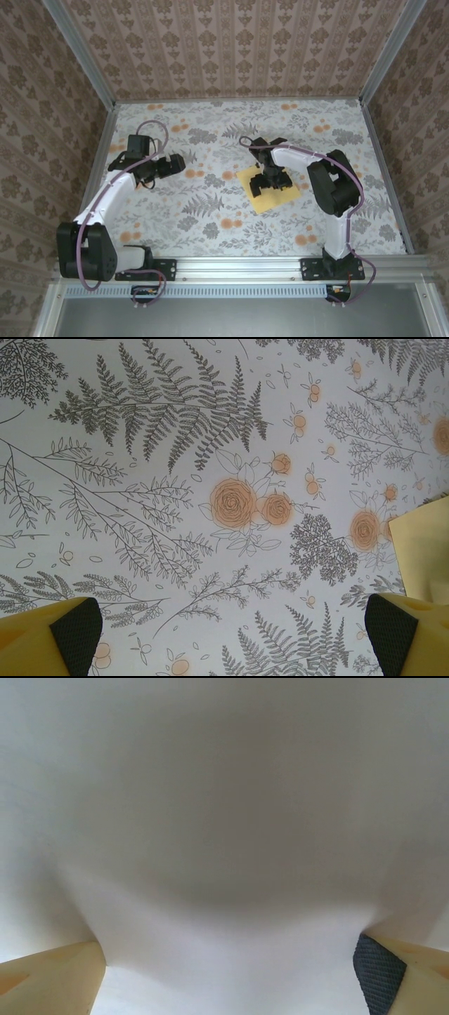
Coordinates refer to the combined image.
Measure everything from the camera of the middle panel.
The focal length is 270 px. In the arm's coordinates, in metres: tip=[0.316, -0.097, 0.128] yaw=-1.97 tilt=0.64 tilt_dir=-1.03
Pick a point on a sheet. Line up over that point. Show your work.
Sheet: pixel (429, 542)
Spot straight below the gripper: (168, 563)
Error right in the image ≈ 0.299 m
Error up in the image ≈ 0.001 m
Image right, in the arm's axes = (cos(yaw), sin(yaw)) = (cos(-1.97), sin(-1.97)) = (-0.389, -0.921)
Image up, in the arm's axes = (-sin(yaw), cos(yaw)) = (0.921, -0.389)
Move = error right × image right + error up × image up = 0.299 × (-0.389, -0.921) + 0.001 × (0.921, -0.389) = (-0.115, -0.276) m
New position = tip + move = (0.316, -0.097) + (-0.115, -0.276) = (0.201, -0.373) m
Length of the move = √((-0.115)² + (-0.276)²) = 0.299 m
Lined up before moving (within 0.02 m)? 0.299 ≥ 0.02, so no
